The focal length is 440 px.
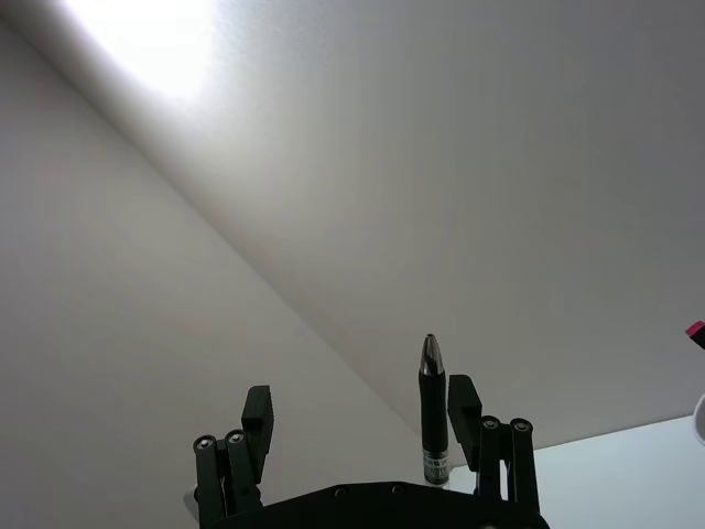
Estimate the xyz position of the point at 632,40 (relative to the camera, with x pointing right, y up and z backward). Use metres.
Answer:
(0.221, 0.175, -0.335)

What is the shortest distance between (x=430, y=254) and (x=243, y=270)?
502mm

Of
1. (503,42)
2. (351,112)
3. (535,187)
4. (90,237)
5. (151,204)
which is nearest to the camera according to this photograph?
(503,42)

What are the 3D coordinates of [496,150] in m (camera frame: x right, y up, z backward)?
(0.159, 0.124, -0.469)

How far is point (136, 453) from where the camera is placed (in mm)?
750

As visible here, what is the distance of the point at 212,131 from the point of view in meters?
0.80

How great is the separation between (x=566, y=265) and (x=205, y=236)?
760 mm

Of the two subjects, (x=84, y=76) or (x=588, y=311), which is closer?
(x=588, y=311)

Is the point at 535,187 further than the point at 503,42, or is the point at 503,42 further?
the point at 535,187

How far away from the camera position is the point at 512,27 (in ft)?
1.26

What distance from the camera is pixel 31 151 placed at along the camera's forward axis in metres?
0.92

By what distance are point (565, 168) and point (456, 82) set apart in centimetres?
14.2

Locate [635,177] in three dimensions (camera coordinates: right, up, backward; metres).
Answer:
(0.261, 0.080, -0.393)

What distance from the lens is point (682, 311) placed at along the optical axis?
43.6 centimetres

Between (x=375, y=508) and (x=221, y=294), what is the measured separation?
0.88 metres

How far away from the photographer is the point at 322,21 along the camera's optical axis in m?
0.51

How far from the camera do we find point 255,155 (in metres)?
0.76

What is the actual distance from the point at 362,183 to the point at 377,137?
0.277 feet

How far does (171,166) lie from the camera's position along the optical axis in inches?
40.25

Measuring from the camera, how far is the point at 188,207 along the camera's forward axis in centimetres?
100.3

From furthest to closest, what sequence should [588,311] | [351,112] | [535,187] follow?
[351,112], [588,311], [535,187]

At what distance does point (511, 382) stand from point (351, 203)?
1.234 feet

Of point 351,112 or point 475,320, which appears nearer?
point 351,112
